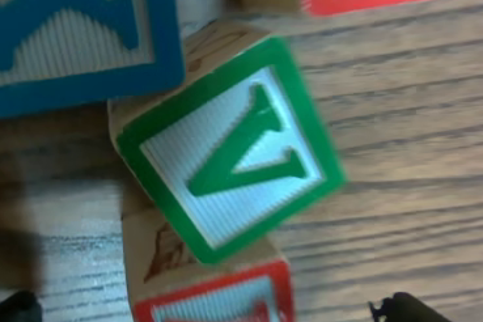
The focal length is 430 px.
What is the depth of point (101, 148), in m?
0.093
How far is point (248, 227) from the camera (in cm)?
7.2
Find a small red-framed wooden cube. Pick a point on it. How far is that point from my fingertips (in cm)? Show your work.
Where the fingertips would meet: pixel (203, 315), depth ≈ 9.5 cm
Small red-framed wooden cube: pixel (211, 309), depth ≈ 7.8 cm
Forward = object depth − fingertip depth = 7.8 − 9.5 = -1.7 cm
Right of the fingertips ≈ 0.2 cm
Down from the fingertips ≈ -0.7 cm
Total distance = √(forward² + right² + down²) = √((-1.7)² + 0.2² + (-0.7)²) = 1.8 cm
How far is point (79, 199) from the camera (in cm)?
9.6
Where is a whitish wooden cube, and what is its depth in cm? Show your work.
Position in the image: (223, 143)
Edge pixels: (146, 188), (304, 86)
Apparent size = √((304 − 146)² + (188 − 86)²) = 188 px
Physical size ≈ 2.9 cm
Depth = focal length × physical size / apparent size = 430 × 2.9 / 188 = 6.6 cm
